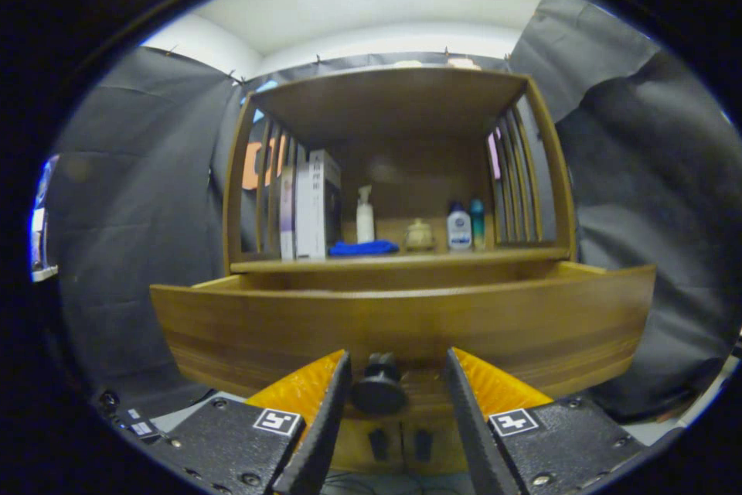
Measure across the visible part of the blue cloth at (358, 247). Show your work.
Real size ~ 13.6 cm
Endpoints: (329, 249), (397, 246)
Size in pixels = sqrt((397 - 329)**2 + (249 - 246)**2) = 68 px
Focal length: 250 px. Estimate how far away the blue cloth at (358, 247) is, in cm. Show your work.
Depth = focal length * real size / size in pixels = 250 * 13.6 / 68 = 50.0 cm
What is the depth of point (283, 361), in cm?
14.8
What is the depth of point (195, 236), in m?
0.844
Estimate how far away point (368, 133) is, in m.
0.576
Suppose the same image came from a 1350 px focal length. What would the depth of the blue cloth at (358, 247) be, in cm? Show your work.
Depth = focal length * real size / size in pixels = 1350 * 13.6 / 68 = 270.0 cm
